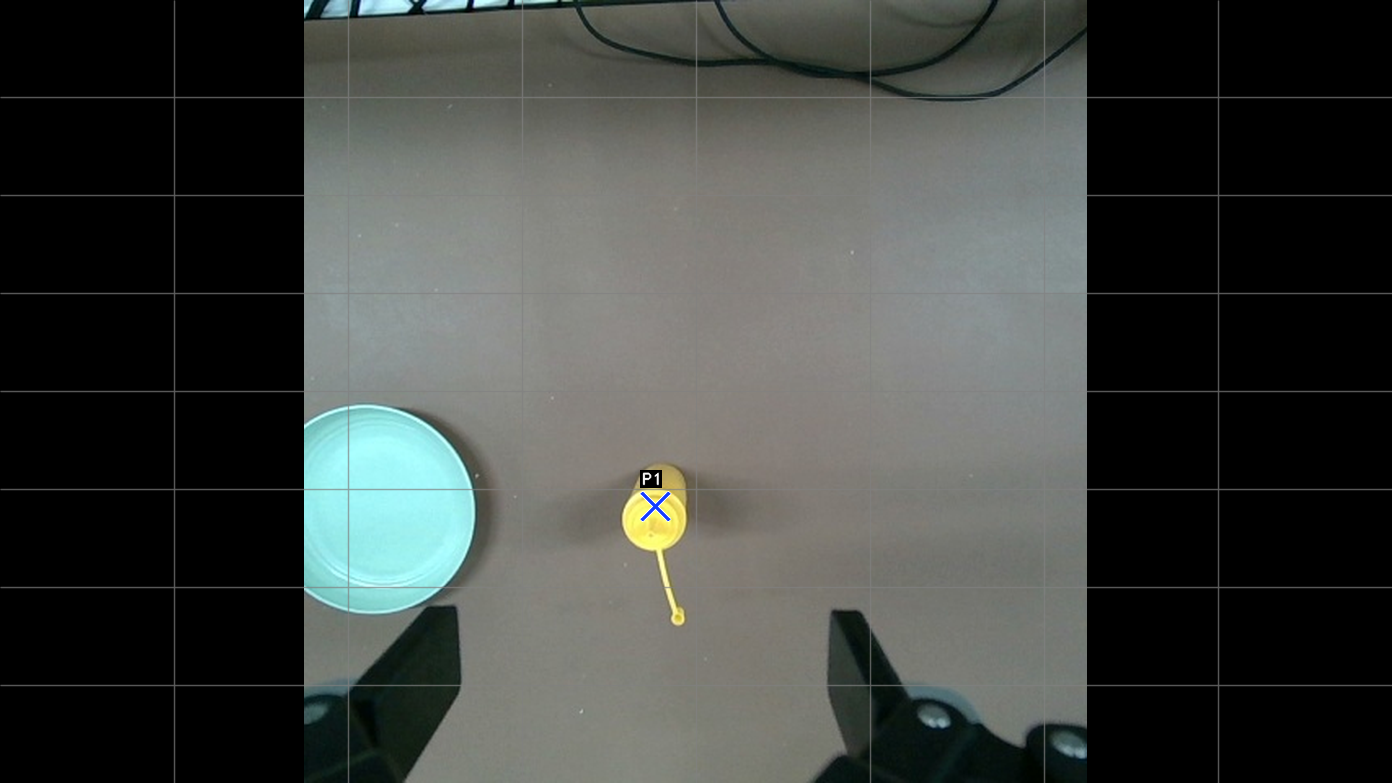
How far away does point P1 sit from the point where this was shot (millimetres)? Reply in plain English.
Depth: 462 mm.

